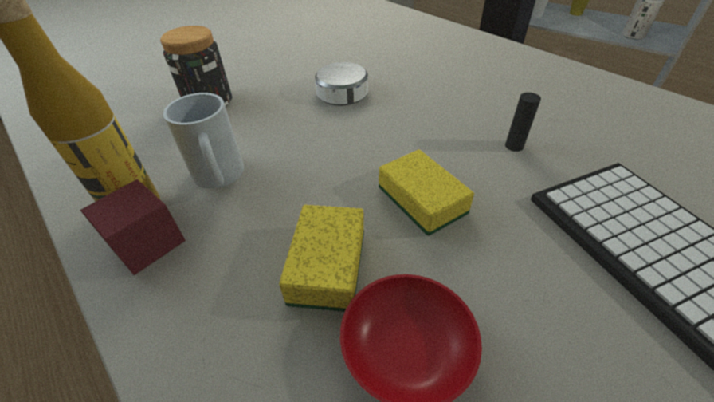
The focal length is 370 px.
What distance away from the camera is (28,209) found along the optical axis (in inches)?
64.42

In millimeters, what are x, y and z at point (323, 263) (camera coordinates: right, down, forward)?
(-30, 56, 335)

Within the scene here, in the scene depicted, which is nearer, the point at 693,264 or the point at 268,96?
the point at 693,264

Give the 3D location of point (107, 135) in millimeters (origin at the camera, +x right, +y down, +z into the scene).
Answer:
(-242, -64, 362)

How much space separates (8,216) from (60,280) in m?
0.52

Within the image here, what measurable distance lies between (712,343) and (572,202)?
163mm

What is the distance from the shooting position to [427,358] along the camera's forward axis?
306 millimetres

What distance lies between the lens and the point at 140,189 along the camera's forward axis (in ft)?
1.25

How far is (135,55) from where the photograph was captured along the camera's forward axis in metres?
0.74

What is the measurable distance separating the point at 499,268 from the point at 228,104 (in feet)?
1.55

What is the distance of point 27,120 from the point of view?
1.927 ft

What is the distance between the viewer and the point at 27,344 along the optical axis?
1203mm

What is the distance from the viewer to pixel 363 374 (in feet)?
0.94

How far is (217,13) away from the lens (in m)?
0.90

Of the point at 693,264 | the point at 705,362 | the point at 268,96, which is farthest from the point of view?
the point at 268,96

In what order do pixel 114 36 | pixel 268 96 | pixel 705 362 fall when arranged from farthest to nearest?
pixel 114 36, pixel 268 96, pixel 705 362

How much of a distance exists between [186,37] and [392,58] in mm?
356

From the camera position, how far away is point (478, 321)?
13.07 inches

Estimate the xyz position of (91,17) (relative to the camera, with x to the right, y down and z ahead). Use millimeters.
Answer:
(-642, -444, 905)

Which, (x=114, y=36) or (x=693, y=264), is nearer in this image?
(x=693, y=264)

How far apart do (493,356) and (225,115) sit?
36.6 cm

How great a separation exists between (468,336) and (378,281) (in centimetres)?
8.6

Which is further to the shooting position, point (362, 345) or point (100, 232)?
point (100, 232)
